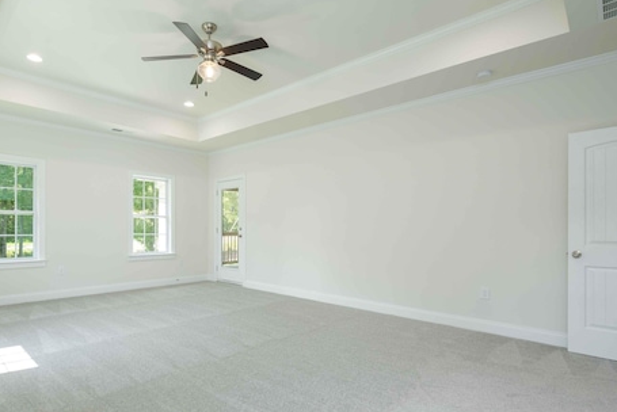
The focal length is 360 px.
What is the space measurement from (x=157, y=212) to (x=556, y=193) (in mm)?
5898

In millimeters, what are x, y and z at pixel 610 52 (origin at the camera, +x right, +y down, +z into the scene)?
(2601, -1323, 3732)

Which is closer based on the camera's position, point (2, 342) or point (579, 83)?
point (2, 342)

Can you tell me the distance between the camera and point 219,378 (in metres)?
2.55

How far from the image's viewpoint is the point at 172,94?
5.05m

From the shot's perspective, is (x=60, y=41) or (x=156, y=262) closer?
(x=60, y=41)

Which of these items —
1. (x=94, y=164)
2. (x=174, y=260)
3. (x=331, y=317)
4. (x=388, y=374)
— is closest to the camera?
(x=388, y=374)

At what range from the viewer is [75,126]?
523 centimetres

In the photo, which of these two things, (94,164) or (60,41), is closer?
(60,41)

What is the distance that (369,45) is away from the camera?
4037 millimetres

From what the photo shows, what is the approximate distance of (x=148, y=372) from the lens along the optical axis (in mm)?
2588

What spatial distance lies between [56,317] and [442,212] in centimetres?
483

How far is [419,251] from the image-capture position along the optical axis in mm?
4667

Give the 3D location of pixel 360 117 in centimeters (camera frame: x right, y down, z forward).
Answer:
(66, -120, 526)

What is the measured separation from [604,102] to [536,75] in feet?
2.03

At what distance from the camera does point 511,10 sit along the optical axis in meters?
3.50

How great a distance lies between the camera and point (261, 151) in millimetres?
6483

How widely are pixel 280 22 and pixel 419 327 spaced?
3.50 m

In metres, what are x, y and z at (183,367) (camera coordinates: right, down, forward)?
(-1.01, 1.30, 2.71)

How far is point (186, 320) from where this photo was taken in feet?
13.5

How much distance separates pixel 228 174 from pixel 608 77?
5348 mm

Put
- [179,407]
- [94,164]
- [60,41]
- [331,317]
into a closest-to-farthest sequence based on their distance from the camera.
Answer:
[179,407] → [60,41] → [331,317] → [94,164]

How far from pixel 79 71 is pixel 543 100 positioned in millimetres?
5080
